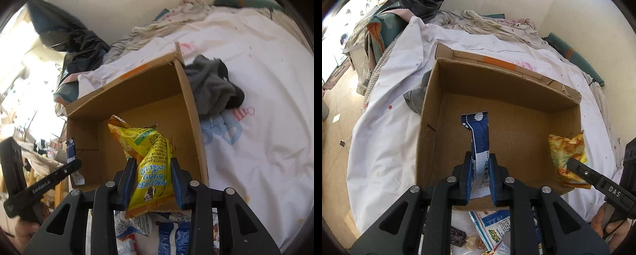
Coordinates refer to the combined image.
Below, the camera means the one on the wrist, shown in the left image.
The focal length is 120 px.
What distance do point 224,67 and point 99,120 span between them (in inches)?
13.65

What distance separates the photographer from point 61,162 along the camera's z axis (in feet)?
4.264

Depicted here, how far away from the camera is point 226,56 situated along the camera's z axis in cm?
25.9

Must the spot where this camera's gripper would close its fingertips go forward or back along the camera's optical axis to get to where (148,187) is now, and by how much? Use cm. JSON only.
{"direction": "back", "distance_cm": 4.5}

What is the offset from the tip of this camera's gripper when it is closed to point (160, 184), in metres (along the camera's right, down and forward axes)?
(0.006, 0.007, -0.039)

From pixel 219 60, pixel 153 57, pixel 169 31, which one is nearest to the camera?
pixel 219 60

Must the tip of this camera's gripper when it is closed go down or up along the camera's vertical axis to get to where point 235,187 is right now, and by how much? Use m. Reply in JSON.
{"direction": "down", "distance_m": 0.056}

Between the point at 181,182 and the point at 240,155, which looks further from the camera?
the point at 240,155

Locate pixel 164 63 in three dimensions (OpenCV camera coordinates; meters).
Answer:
(0.016, -0.085, 0.136)

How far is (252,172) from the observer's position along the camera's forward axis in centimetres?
14.1

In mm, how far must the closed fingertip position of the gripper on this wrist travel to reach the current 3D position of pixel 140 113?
157

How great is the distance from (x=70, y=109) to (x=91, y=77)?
349mm

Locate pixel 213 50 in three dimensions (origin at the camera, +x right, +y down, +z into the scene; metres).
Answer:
(0.203, -0.263, 0.296)

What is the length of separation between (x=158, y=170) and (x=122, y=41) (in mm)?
1297

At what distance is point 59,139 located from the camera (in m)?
2.011

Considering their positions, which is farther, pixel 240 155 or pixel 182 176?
pixel 240 155

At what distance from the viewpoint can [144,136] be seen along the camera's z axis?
112mm

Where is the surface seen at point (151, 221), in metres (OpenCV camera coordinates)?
(-0.002, 0.155, 0.164)

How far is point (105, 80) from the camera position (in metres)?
0.524

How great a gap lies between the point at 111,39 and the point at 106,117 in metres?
1.467

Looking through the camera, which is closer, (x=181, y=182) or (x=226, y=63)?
(x=181, y=182)

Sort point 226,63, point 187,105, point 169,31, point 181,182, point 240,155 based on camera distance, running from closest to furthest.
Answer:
1. point 181,182
2. point 187,105
3. point 240,155
4. point 226,63
5. point 169,31

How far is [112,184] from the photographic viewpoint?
7.3 centimetres

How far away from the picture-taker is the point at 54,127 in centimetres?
201.5

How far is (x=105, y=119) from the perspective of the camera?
1.039 feet

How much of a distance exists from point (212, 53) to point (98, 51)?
0.743 meters

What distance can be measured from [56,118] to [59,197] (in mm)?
1895
